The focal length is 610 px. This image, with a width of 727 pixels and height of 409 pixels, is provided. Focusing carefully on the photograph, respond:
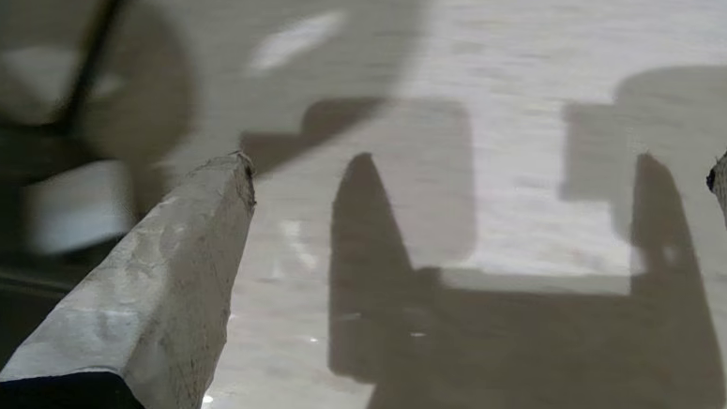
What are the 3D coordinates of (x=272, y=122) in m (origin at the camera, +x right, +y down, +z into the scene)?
(-0.028, -0.026, 0.198)

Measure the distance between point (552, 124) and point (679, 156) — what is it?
36 millimetres

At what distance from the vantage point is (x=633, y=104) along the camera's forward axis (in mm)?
167

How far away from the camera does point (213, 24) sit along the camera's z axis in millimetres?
218

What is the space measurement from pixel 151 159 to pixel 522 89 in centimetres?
12.1

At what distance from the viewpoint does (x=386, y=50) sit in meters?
0.195

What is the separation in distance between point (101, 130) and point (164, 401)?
5.85 inches

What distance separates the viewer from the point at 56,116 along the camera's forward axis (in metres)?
0.222

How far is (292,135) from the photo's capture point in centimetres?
19.5

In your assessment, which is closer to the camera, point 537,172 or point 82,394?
point 82,394

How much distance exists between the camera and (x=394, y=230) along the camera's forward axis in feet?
0.574

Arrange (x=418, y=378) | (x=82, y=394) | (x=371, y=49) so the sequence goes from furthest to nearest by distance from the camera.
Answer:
(x=371, y=49) → (x=418, y=378) → (x=82, y=394)

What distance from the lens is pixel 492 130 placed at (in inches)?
6.94

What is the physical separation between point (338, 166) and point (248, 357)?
0.061 meters

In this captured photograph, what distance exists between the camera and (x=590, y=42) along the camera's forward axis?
176mm

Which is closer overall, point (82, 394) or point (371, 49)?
point (82, 394)

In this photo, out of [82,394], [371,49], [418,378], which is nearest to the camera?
[82,394]

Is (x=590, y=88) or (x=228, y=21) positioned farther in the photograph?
(x=228, y=21)

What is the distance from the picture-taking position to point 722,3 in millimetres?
167

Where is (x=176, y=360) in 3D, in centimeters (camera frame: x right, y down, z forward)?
(-2.8, 2.3, 9.5)

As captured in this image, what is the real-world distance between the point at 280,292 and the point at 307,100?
6.1cm

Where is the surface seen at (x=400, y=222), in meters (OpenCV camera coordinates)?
(0.011, 0.005, 0.175)

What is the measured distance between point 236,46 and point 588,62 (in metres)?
0.116
